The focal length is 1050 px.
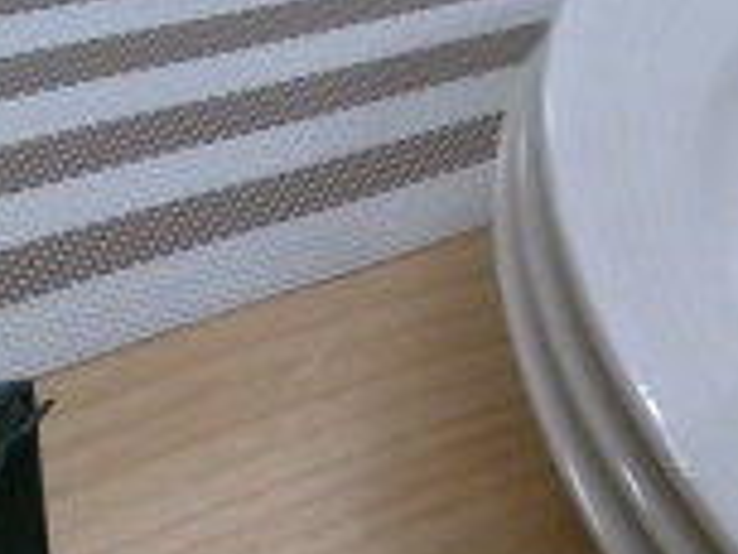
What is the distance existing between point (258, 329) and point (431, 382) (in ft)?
0.103

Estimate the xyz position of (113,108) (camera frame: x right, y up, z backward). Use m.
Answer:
(-0.049, 0.032, -0.205)

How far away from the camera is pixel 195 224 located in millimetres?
191

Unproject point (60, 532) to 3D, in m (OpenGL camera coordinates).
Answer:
(-0.045, -0.037, -0.149)

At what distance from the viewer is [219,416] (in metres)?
0.168

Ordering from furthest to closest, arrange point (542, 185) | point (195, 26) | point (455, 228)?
point (195, 26)
point (455, 228)
point (542, 185)

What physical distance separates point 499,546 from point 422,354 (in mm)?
38

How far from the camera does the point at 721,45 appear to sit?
180 millimetres

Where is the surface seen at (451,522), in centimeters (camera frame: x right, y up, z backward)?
(1.3, -3.9, -16.4)

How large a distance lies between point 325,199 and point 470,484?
63 millimetres

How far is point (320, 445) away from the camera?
168 mm

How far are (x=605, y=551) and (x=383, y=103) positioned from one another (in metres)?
0.121

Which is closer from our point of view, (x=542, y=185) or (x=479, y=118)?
(x=542, y=185)

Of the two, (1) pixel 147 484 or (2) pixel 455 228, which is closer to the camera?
(1) pixel 147 484

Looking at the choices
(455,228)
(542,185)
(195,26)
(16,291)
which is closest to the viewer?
(542,185)

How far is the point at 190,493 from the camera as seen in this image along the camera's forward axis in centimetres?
15.8

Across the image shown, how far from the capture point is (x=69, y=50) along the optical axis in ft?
0.696

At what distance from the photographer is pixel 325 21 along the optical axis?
236 millimetres

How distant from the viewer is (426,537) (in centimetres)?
16.2

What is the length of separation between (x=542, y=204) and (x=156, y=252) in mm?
73

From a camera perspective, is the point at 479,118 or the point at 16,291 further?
the point at 479,118

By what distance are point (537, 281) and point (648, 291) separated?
0.58 inches

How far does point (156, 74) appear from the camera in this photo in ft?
0.700
